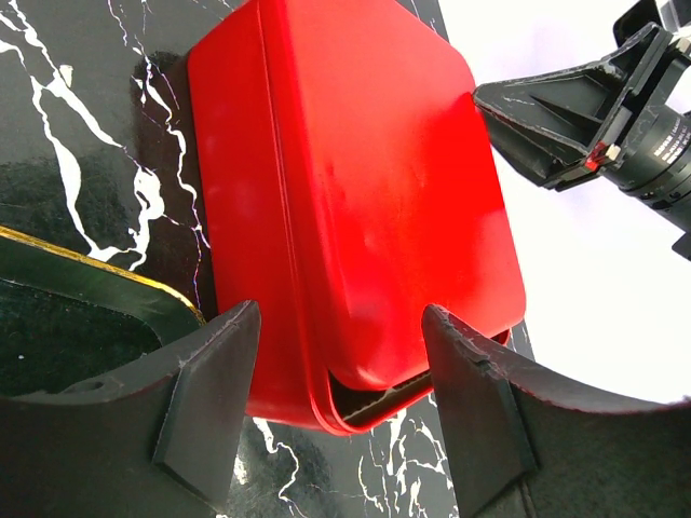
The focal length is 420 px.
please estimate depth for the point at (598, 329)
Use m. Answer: 0.482
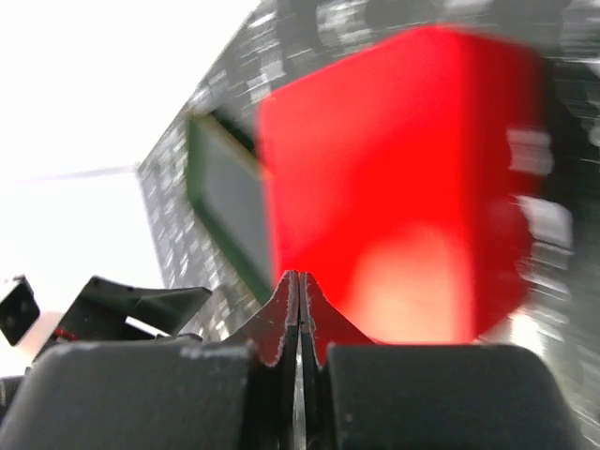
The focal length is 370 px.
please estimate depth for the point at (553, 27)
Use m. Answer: 0.193
